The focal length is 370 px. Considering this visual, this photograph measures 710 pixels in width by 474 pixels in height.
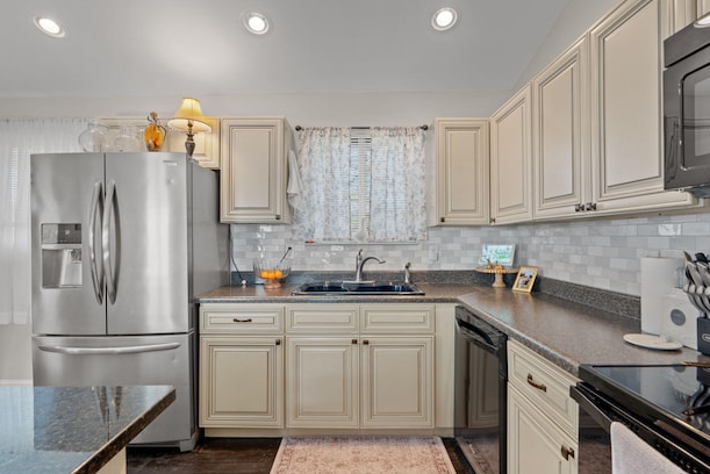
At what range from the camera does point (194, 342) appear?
7.70 ft

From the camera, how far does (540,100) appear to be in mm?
1950

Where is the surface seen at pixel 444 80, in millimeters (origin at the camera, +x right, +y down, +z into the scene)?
(712, -1248, 2936)

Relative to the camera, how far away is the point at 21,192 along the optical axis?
9.73 ft

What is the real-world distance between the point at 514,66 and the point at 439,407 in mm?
2538

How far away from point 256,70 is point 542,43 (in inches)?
82.8

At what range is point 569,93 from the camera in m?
1.69

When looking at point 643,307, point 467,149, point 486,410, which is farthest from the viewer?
point 467,149

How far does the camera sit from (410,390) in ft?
7.75

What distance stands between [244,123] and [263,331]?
4.92 ft

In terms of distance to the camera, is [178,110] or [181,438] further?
[178,110]

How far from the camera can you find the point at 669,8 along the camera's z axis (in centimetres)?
116

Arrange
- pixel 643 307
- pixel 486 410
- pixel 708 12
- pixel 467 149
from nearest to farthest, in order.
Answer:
pixel 708 12 → pixel 643 307 → pixel 486 410 → pixel 467 149

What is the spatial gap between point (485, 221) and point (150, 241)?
2270 mm

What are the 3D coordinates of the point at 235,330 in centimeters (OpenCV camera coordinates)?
(-77, 60, 236)

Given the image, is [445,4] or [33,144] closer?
[445,4]

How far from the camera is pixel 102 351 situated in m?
2.21

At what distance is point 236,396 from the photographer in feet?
7.70

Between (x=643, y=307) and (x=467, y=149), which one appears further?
(x=467, y=149)

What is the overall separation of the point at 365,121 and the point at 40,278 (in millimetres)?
2494

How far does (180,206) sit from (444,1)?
6.96ft

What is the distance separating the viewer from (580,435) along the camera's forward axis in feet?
3.51

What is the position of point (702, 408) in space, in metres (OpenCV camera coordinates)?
(0.77, 0.38, 0.82)
